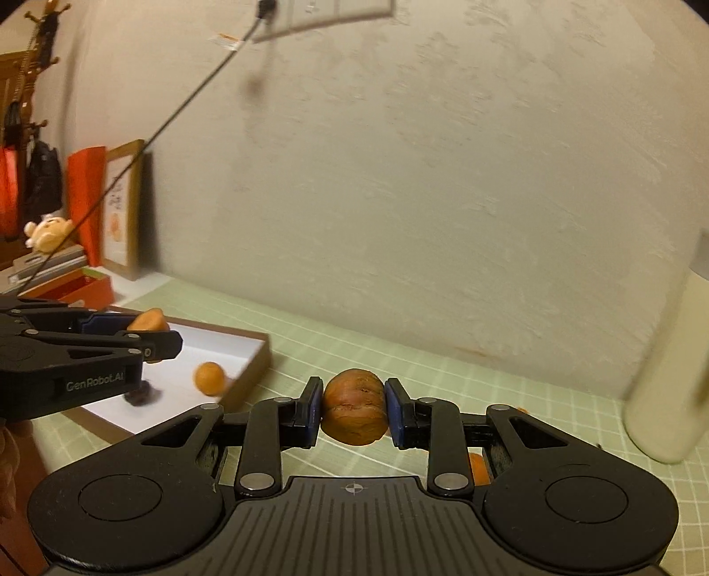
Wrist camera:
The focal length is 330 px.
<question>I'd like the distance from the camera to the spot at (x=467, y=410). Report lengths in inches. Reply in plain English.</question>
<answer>The estimated depth of the spot at (x=467, y=410) from the camera is 14.4 inches.</answer>
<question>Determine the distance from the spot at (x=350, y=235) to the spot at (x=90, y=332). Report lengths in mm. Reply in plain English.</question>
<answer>The actual distance between the spot at (x=350, y=235) and the spot at (x=90, y=332) is close to 396 millimetres.</answer>
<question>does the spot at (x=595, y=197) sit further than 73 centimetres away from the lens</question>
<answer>No</answer>
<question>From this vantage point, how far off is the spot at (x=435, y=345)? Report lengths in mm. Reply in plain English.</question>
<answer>Measured from the camera, the spot at (x=435, y=345) is 502 millimetres away.</answer>
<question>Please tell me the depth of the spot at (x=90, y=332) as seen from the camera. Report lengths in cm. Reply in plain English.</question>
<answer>The spot at (x=90, y=332) appears at a camera distance of 16.6 centimetres.</answer>
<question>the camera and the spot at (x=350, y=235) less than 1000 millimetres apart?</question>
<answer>Yes</answer>
